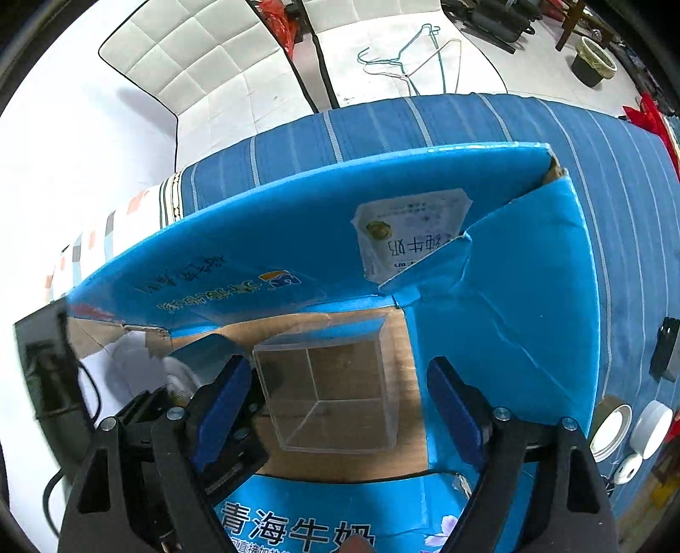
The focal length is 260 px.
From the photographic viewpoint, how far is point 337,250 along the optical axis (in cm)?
9.8

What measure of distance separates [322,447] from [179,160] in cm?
76.2

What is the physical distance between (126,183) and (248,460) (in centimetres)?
85.2

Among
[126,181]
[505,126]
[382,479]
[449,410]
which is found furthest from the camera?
[126,181]

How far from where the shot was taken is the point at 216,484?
82 mm

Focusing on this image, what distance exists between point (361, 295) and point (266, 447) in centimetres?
15.9

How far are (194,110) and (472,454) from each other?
2.934 feet

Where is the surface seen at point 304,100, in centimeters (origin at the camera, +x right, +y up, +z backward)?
(-7.4, 41.1, -46.5)

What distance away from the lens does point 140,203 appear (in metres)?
0.214

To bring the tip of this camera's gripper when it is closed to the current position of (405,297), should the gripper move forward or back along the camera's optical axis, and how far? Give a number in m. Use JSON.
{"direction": "forward", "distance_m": 0.026}

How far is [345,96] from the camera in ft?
1.436

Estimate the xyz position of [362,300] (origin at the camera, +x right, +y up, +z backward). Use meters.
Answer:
(0.016, -0.009, -0.165)

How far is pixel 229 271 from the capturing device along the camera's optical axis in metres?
0.106

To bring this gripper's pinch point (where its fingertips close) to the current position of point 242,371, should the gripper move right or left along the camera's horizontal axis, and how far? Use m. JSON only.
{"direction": "left", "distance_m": 0.042}

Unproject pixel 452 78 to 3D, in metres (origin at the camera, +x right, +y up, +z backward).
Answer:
(0.244, 0.443, -0.381)

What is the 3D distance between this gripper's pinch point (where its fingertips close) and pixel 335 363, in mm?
42

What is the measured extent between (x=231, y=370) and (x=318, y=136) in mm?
166

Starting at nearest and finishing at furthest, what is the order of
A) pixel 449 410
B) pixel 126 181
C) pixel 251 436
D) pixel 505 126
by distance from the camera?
pixel 449 410
pixel 251 436
pixel 505 126
pixel 126 181

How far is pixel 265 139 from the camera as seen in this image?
0.594ft

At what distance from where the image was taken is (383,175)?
0.060 meters

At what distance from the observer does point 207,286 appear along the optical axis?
119 mm

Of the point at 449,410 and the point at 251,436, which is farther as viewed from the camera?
the point at 251,436

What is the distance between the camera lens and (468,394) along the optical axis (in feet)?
0.257

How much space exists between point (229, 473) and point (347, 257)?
114 mm

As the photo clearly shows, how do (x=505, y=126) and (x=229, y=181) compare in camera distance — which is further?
(x=229, y=181)

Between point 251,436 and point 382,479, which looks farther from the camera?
point 382,479

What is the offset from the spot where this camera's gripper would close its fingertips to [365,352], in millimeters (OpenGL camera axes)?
(17, -6, -33)
